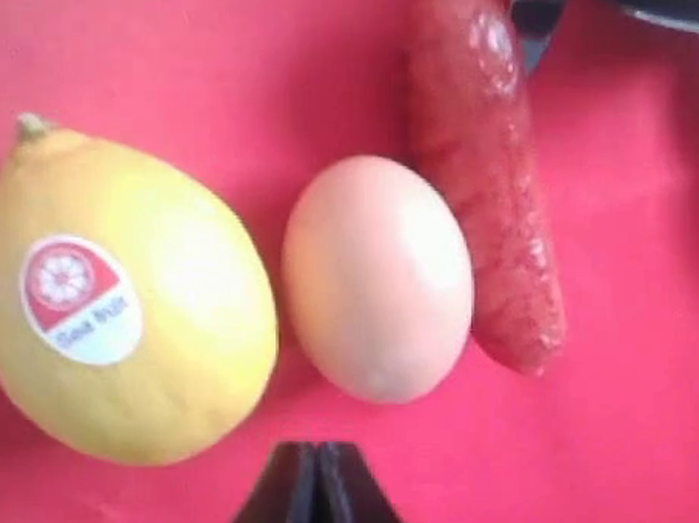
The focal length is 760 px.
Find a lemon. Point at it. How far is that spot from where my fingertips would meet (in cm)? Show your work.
Where the fingertips would meet: pixel (324, 497), depth ~ 12.0 cm
Lemon: pixel (117, 300), depth ~ 12.4 cm
Ahead = object depth - fingertip depth = 12.4 - 12.0 = 0.4 cm
Right of the fingertips ~ -3.4 cm
Down from the fingertips ~ -3.1 cm
Total distance = sqrt(ahead**2 + right**2 + down**2) = sqrt(0.4**2 + (-3.4)**2 + (-3.1)**2) = 4.6 cm
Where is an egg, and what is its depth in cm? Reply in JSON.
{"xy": [376, 276], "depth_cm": 15.4}
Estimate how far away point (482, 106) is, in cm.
16.4
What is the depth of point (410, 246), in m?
0.154
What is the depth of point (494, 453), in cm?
22.1
